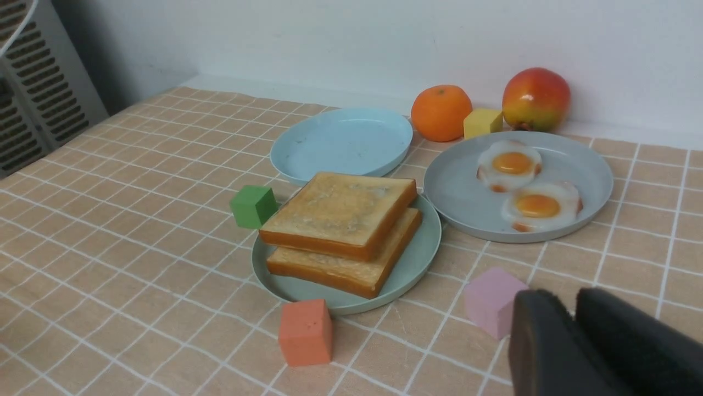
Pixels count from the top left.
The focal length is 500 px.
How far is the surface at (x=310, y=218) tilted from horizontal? Approx. 5°
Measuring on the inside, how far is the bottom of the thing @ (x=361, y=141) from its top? Approx. 0.02 metres
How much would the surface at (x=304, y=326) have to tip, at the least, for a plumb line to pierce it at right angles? Approx. 1°
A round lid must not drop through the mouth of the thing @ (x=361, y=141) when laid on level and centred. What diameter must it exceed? Approx. 0.17 metres
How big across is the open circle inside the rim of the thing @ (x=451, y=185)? Approx. 0.18 metres
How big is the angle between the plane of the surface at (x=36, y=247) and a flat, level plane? Approx. 0°
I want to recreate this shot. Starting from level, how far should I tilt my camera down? Approx. 35°
